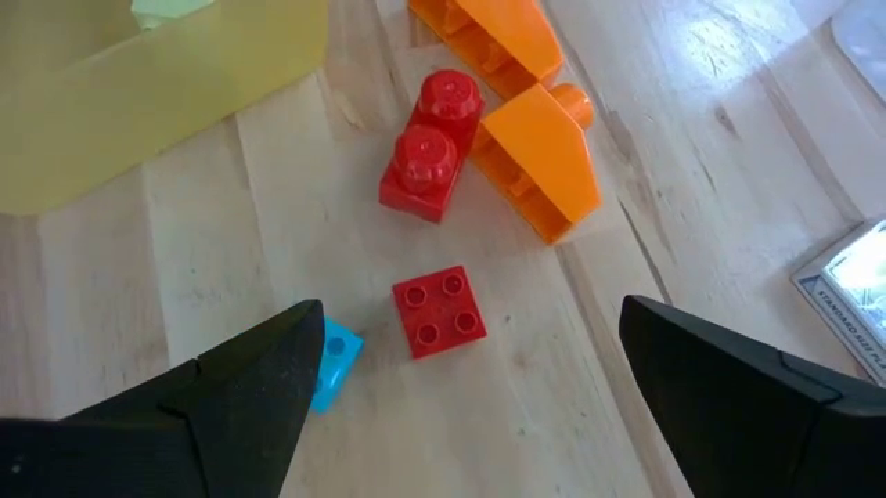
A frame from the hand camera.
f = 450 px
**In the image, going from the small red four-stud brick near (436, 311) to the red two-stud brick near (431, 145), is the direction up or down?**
up

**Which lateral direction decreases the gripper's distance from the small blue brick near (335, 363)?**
left

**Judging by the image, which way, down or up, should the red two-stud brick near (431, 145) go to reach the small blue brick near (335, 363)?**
down

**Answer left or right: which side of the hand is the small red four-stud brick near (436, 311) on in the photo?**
left

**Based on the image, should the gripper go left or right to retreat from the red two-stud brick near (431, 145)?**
right

